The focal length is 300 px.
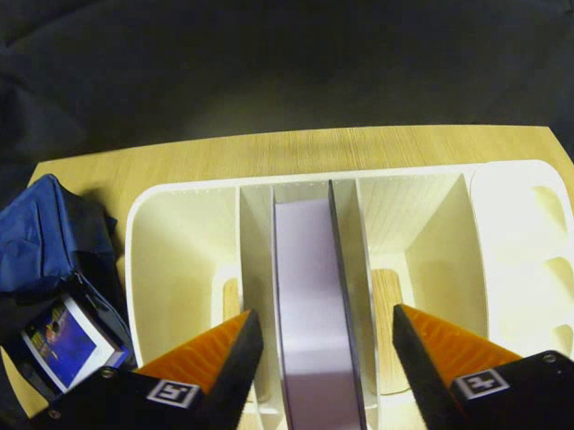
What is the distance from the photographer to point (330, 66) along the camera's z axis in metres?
0.29

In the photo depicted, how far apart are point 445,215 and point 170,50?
1.022ft

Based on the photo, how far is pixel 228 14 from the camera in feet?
0.67

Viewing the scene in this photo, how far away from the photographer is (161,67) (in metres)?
0.26

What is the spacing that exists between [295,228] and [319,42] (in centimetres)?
22.5

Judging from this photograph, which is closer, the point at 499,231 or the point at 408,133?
the point at 499,231

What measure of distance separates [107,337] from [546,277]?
43.9cm

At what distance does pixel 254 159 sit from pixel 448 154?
0.30 meters

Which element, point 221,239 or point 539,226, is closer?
point 539,226

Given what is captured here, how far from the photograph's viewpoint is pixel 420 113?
39.2 centimetres

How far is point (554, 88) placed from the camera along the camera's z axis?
0.30 meters

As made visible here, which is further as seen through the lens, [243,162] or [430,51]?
[243,162]

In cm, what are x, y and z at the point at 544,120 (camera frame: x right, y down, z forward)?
(49.5, -19.4, 38.4)

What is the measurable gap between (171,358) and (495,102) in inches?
20.74

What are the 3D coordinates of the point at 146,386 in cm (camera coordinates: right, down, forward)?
(-4.6, 6.3, 7.2)

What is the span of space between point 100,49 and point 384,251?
399 mm

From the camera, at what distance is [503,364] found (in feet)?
0.22

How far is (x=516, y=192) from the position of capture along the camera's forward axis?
18.4cm

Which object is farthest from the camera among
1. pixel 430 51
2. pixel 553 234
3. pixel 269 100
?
pixel 269 100

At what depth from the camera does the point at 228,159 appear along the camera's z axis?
1.394 ft

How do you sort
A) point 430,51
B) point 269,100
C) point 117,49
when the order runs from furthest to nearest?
point 269,100
point 430,51
point 117,49

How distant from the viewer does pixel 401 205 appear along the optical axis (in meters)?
0.23

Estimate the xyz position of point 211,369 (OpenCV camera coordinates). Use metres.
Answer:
(-0.030, 0.067, 0.097)
